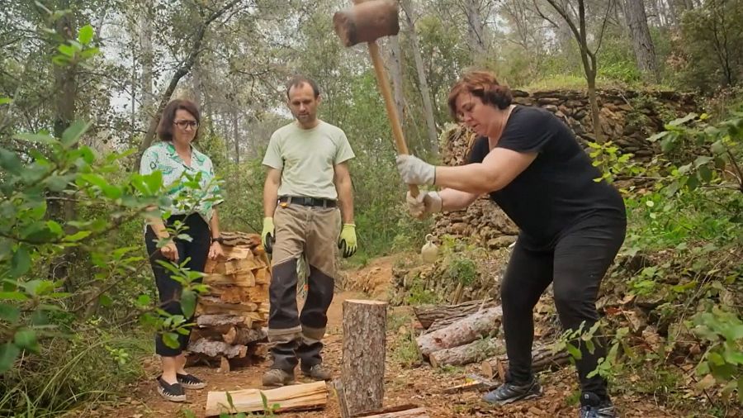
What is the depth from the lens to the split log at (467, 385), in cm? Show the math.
Opposite edges: (442, 389), (498, 385)
True span parallel to the image plane ≈ 33.9 cm
Span in the image = √((498 − 442)² + (389 − 385)²) = 56 px
Focal length ≈ 620 px
Distance from the camera = focal length × true span / span in the image = 620 × 33.9 / 56 = 375.3 cm
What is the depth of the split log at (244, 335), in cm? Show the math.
Opposite edges: (221, 335), (267, 335)
True span parallel to the image plane ≈ 36.0 cm
Span in the image = 267 − 221 = 46 px
Distance from the camera = focal length × true span / span in the image = 620 × 36.0 / 46 = 485.2 cm
